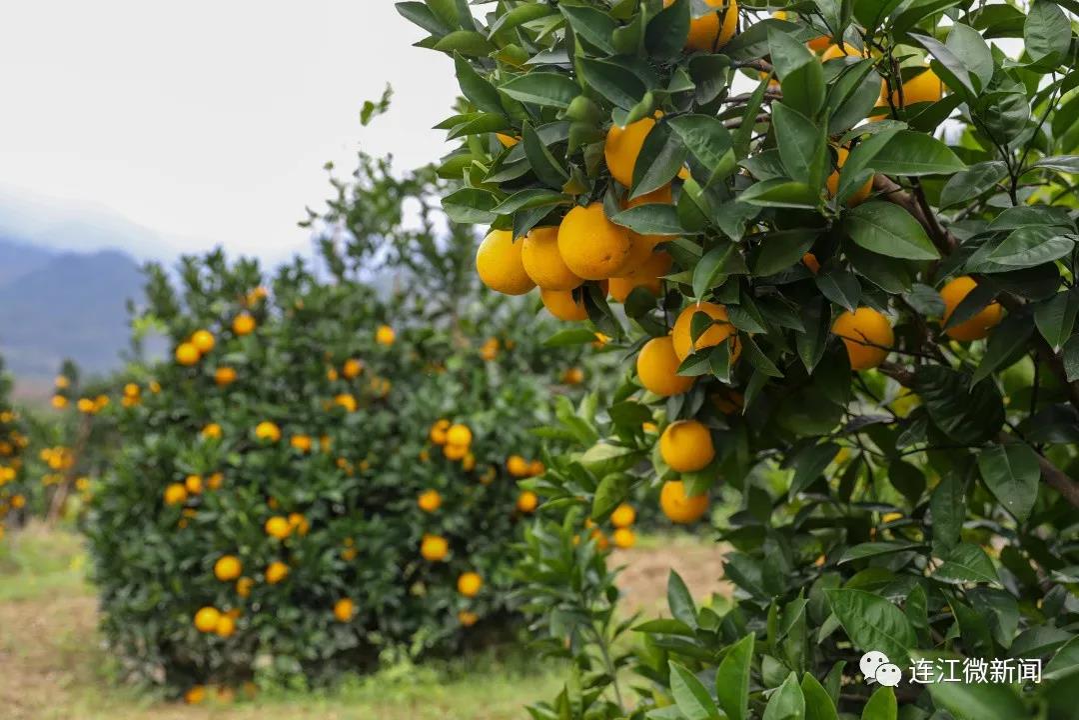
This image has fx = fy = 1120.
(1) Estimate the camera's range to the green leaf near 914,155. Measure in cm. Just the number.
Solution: 101.7
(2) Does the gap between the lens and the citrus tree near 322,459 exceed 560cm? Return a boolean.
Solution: False
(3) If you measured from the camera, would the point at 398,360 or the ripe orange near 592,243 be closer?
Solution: ripe orange near 592,243
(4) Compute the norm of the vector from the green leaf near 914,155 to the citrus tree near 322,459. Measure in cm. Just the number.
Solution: 309.5
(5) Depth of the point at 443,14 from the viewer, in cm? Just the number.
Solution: 116.6
